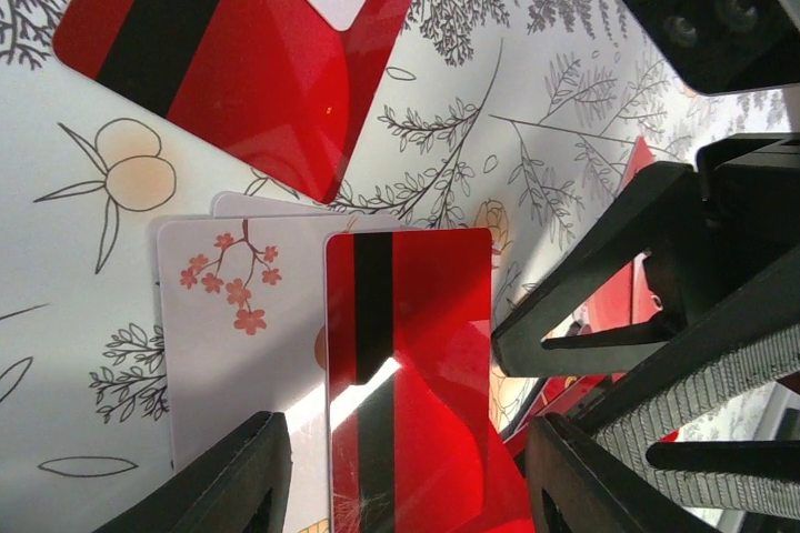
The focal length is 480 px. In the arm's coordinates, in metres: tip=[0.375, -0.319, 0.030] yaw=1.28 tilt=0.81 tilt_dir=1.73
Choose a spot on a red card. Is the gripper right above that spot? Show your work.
Red card: pixel (240, 67)
Spot straight below the gripper: (345, 407)
Error right in the image ≈ -0.022 m
Error up in the image ≈ 0.073 m
Image right, in the arm's axes = (cos(yaw), sin(yaw)) = (cos(1.28), sin(1.28)) = (0.287, 0.958)
Image up, in the arm's axes = (-sin(yaw), cos(yaw)) = (-0.958, 0.287)
Move = error right × image right + error up × image up = -0.022 × (0.287, 0.958) + 0.073 × (-0.958, 0.287) = (-0.076, 0.000) m
Goal = tip + move = (0.375, -0.319) + (-0.076, 0.000) = (0.299, -0.319) m
Length of the move = √((-0.076)² + 0.000²) = 0.076 m
Lined up (within 0.02 m)? 0.076 ≥ 0.02, so no
